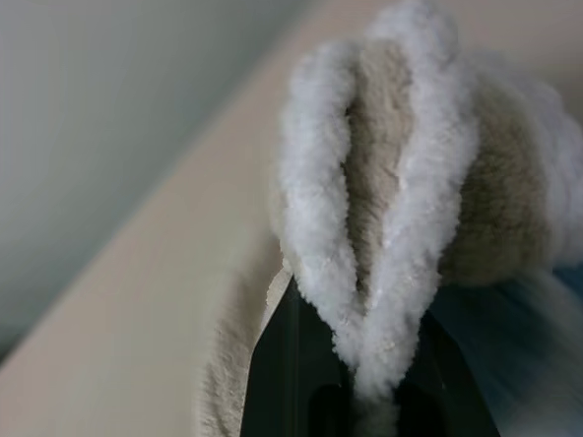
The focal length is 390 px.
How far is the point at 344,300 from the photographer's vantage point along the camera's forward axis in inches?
2.42

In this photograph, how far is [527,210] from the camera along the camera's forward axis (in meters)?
0.075

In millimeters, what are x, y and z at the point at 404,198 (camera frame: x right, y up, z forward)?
(18, 3, 62)

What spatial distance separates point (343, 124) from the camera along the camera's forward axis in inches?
2.56

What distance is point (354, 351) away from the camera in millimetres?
61

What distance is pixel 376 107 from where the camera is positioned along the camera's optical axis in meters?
0.067

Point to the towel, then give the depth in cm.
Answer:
(419, 184), 6.1 cm

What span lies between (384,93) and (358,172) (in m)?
0.014

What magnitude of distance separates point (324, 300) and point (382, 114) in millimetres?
33

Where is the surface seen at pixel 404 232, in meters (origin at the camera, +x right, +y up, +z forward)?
(0.018, -0.002, 0.061)

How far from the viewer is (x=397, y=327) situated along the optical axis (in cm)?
6.0

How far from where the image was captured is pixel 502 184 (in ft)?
0.245

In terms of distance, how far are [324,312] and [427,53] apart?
47 millimetres

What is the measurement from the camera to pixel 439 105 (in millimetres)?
62
